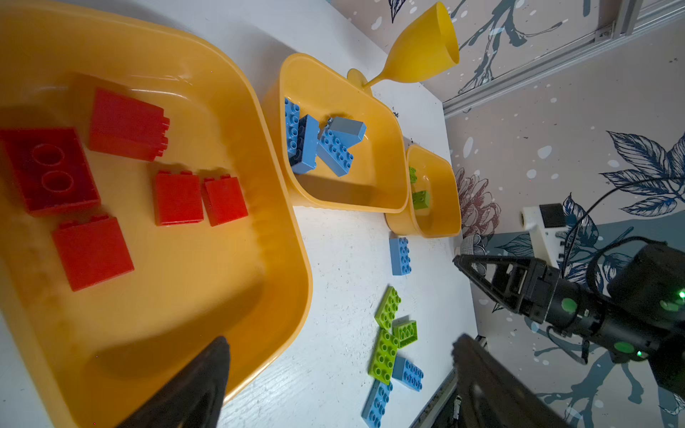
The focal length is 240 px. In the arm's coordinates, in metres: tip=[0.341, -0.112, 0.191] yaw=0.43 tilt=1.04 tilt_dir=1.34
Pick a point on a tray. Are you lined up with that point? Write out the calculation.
Tray: at (105, 341)
Where the gripper would land if it went straight down: (193, 314)
Offset right in the picture ≈ -0.054 m
Offset up in the picture ≈ -0.013 m
Picture right, in the arm's axes = (cos(yaw), sin(yaw)) = (cos(0.43), sin(0.43)) = (0.909, 0.417)
Picture up, in the arm's axes = (-sin(yaw), cos(yaw)) = (-0.417, 0.909)
Move = offset right · picture right + offset up · picture up = -0.054 · (0.909, 0.417) + (-0.013) · (-0.417, 0.909) = (-0.044, -0.034) m
Target = tip + move = (0.341, -0.112) + (-0.044, -0.034) = (0.297, -0.146) m
Distance to move = √((-0.044)² + (-0.034)²) = 0.056 m
Lined up (within 0.02 m)? 0.056 ≥ 0.02, so no
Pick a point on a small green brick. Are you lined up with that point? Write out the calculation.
Small green brick: at (386, 345)
Where the gripper would land if it went straight down: (193, 314)
Offset right in the picture ≈ 0.276 m
Offset up in the picture ≈ -0.064 m
Picture right, in the arm's axes = (cos(yaw), sin(yaw)) = (cos(0.43), sin(0.43)) = (0.909, 0.417)
Picture up, in the arm's axes = (-sin(yaw), cos(yaw)) = (-0.417, 0.909)
Move = offset right · picture right + offset up · picture up = 0.276 · (0.909, 0.417) + (-0.064) · (-0.417, 0.909) = (0.278, 0.057) m
Target = tip + move = (0.341, -0.112) + (0.278, 0.057) = (0.619, -0.055) m
Distance to move = √(0.278² + 0.057²) = 0.284 m
Lined up (within 0.02 m)? 0.284 ≥ 0.02, so no
